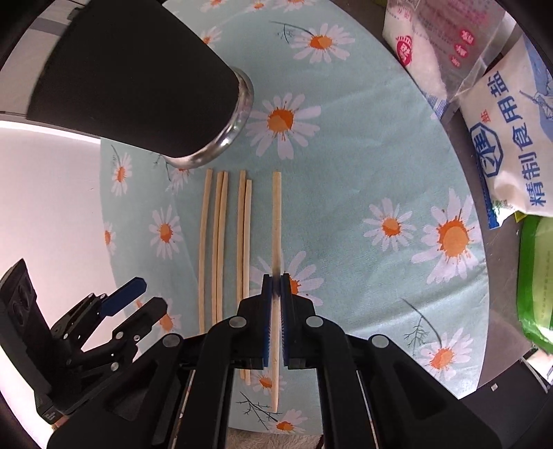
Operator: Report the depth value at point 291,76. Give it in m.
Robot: 0.150
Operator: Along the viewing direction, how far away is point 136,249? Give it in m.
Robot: 0.220
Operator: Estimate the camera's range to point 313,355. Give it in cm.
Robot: 6.6
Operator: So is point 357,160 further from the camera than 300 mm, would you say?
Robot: No
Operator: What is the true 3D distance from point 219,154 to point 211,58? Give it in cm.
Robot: 8.5
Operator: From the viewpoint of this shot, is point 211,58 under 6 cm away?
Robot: No
